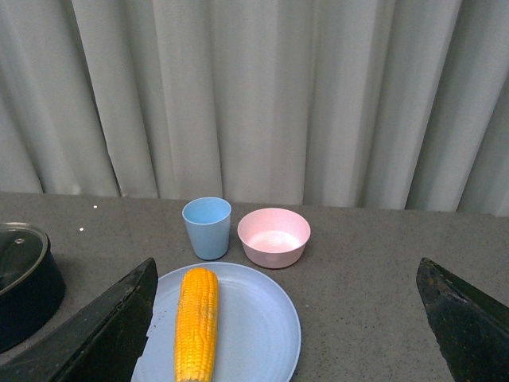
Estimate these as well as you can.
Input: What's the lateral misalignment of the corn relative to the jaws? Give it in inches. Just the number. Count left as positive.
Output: 3.0
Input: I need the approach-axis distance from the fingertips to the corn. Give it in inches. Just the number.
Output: 6.6
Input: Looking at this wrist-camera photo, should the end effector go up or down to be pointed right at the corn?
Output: down
